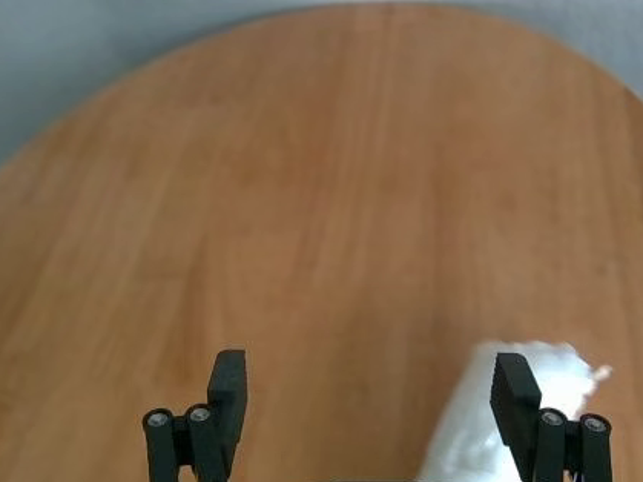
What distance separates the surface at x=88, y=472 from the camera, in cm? 34.1 centimeters
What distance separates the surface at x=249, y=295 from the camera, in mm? 373 millimeters
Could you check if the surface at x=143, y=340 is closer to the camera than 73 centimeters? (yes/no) yes
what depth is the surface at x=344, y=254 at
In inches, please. 14.4 inches
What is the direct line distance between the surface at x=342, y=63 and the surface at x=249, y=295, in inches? 8.2 inches
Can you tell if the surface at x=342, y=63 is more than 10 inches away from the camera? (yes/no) yes
